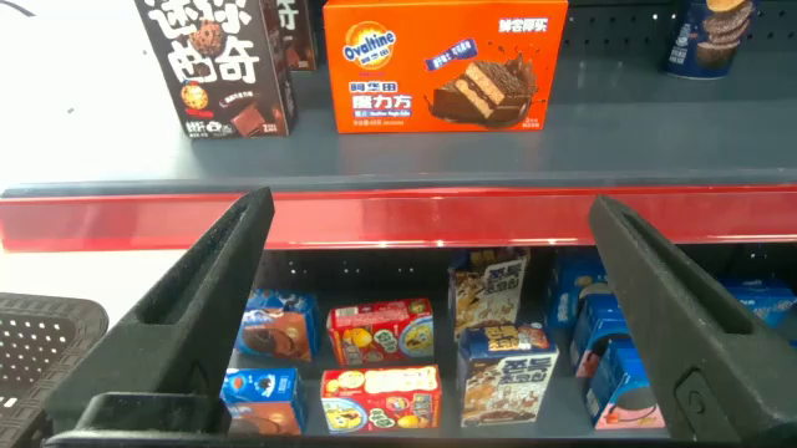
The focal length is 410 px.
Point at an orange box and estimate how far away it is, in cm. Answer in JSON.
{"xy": [443, 62], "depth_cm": 30.5}
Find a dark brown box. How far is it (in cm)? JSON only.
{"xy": [214, 36], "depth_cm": 29.1}
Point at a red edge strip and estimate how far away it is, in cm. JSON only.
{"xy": [427, 217], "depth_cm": 28.1}
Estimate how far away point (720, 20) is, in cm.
39.6
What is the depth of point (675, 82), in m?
0.430
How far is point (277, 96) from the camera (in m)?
0.319
